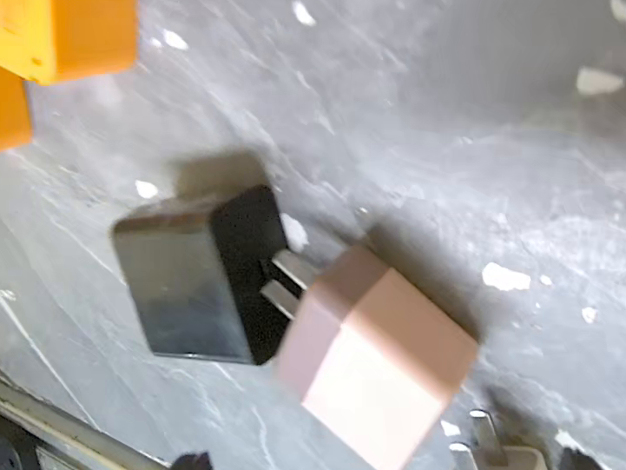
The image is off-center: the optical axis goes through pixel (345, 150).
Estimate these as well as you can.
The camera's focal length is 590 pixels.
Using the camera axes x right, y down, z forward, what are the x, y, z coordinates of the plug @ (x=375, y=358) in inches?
0.1, 1.9, 5.7
